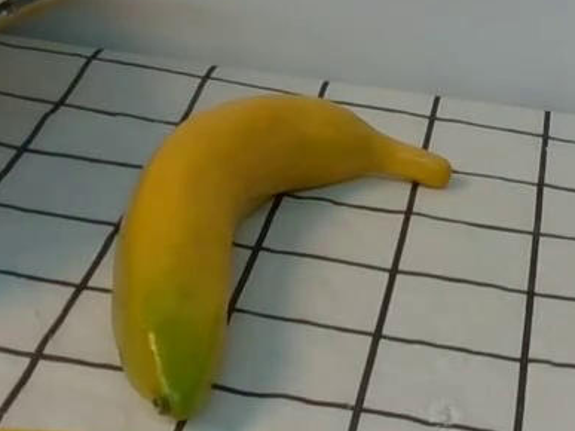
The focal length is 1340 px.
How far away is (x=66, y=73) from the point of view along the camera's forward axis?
2.010 feet

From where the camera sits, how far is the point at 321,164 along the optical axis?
1.729 ft

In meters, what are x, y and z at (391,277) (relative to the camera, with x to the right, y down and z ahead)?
(0.037, 0.022, 0.484)

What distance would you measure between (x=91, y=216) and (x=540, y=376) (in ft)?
0.587

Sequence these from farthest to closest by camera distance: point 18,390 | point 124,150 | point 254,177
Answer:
point 124,150 → point 254,177 → point 18,390

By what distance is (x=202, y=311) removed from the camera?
0.414 meters

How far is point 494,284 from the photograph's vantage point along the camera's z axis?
0.483 m

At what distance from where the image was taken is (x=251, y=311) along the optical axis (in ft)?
1.513

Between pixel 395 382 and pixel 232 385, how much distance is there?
52mm

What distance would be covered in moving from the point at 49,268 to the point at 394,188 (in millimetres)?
142

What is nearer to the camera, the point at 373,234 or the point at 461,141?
the point at 373,234

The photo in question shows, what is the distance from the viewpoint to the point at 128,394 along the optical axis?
1.375 ft

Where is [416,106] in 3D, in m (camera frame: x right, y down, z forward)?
(0.058, -0.049, 0.606)

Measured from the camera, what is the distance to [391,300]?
1.544 ft

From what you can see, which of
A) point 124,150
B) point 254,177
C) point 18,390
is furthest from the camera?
point 124,150

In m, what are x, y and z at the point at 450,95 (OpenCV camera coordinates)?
(0.075, -0.055, 0.617)

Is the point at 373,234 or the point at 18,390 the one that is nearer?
the point at 18,390

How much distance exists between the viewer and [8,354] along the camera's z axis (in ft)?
1.423

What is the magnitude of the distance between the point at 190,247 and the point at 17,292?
6.8 centimetres

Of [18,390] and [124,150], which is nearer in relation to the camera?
[18,390]

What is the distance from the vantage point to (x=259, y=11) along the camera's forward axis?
0.617 m

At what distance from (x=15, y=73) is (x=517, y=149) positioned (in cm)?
22.0

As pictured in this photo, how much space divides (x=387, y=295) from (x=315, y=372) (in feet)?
0.173
